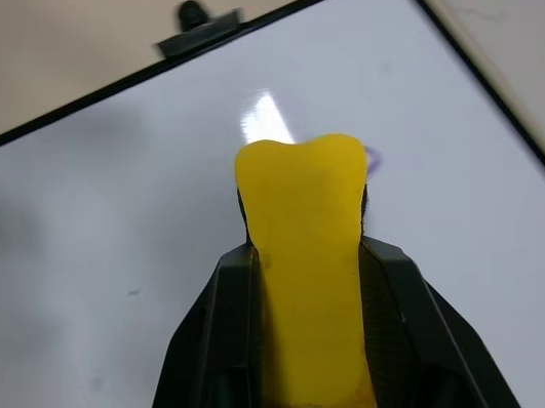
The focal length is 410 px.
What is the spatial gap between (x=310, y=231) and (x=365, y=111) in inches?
2.15

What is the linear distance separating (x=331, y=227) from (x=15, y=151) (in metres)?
0.109

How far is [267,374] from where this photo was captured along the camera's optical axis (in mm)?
88

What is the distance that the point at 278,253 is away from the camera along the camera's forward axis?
0.096m

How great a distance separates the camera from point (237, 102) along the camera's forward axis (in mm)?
135

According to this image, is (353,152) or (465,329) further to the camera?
(353,152)

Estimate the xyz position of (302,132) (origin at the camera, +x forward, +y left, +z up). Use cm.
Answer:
(13.1, -1.0, 2.3)

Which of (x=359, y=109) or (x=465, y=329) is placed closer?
(x=465, y=329)

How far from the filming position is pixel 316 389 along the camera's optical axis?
8.7 centimetres

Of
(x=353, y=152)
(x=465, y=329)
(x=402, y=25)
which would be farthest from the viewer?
(x=402, y=25)

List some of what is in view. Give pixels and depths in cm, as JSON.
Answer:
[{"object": "eraser", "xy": [303, 240], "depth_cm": 9.6}]

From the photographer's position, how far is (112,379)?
11.0 centimetres

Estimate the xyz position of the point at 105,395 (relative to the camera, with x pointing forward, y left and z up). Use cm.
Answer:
(10.9, 4.6, -5.3)

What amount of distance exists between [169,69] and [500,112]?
11.1 centimetres

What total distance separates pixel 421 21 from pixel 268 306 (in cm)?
11.3

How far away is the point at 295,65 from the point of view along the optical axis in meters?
0.138

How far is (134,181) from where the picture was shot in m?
0.126

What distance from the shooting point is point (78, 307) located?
0.116 m
